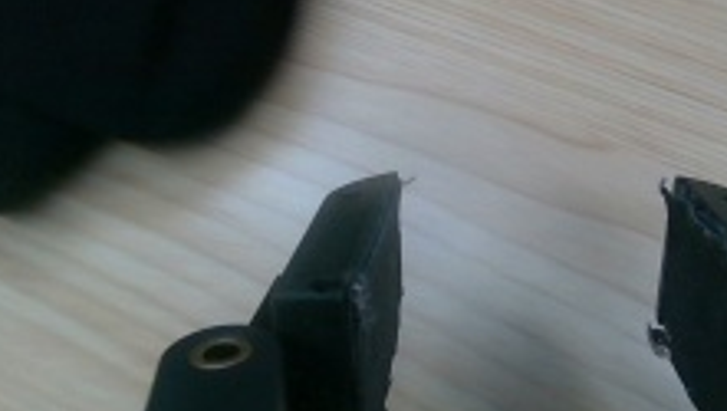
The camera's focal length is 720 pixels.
Relative to the camera, the surface at x=541, y=41 sits at a depth of 157 millimeters.
Seen from the camera, the surface at x=129, y=116 lies at a depth of 144 millimeters.
The surface at x=541, y=41 and the surface at x=370, y=258 sit about 96 millimeters from each other.
Seen from the camera, the surface at x=370, y=258 lies at a depth of 80 millimeters.
Between the surface at x=333, y=271 and the surface at x=57, y=277, the one that comes first in depth is the surface at x=333, y=271.
Along the camera's viewing axis, the surface at x=57, y=93 is 143 millimeters out.
The camera sees the surface at x=458, y=389 at a depth of 124 millimeters.
